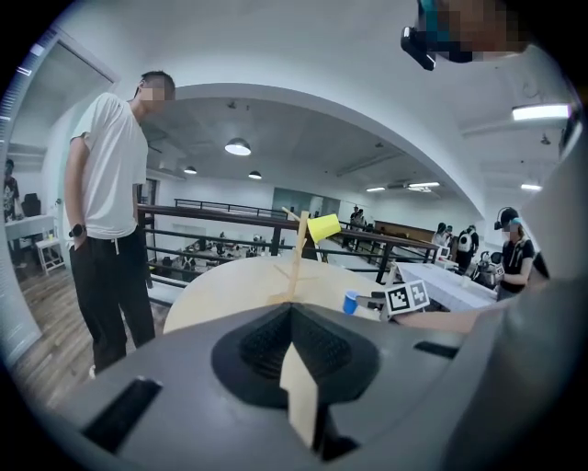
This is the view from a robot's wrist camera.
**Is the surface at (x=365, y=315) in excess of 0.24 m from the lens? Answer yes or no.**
yes

